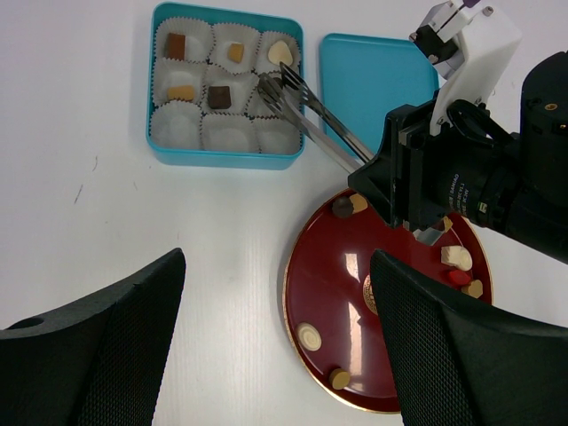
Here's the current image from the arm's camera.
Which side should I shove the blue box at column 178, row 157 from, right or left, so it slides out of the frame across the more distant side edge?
left

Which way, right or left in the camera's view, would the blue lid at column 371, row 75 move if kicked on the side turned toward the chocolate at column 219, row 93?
right

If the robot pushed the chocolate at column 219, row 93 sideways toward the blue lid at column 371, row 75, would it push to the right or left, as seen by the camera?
right

